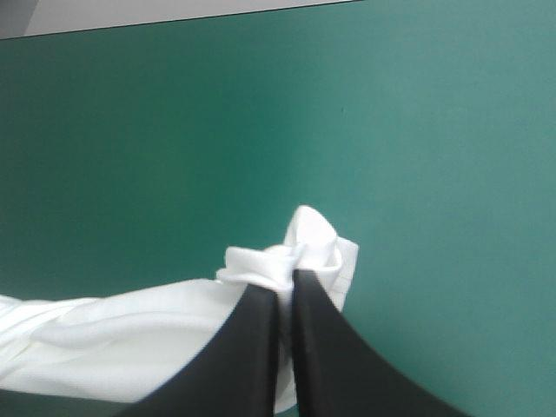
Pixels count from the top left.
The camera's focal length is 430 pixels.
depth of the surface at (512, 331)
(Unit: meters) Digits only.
0.314
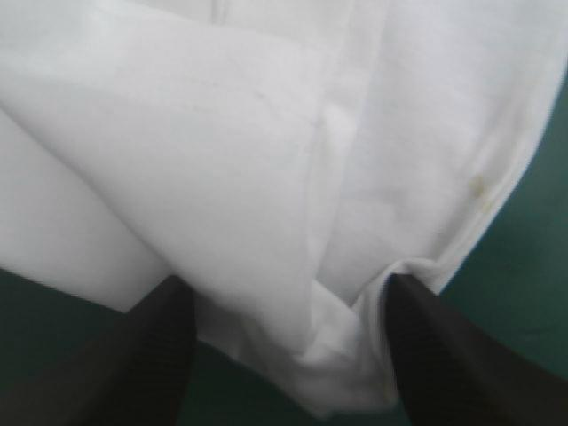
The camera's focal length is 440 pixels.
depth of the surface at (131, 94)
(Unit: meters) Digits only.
0.113
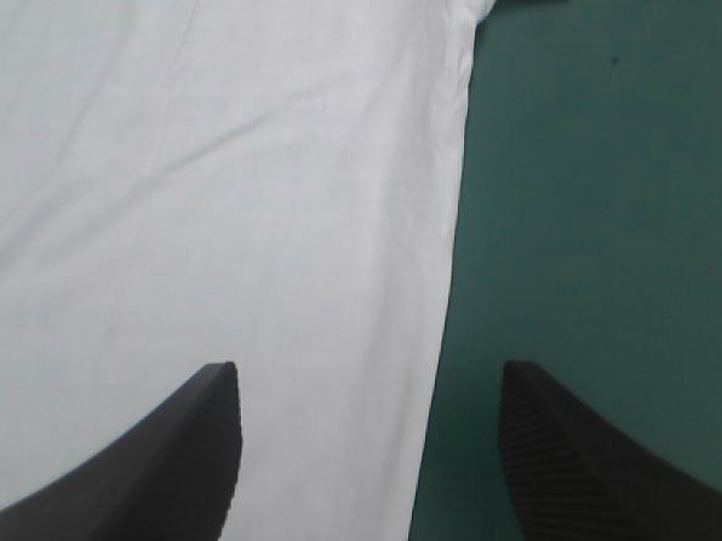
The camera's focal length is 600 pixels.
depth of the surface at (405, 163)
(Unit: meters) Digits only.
0.272
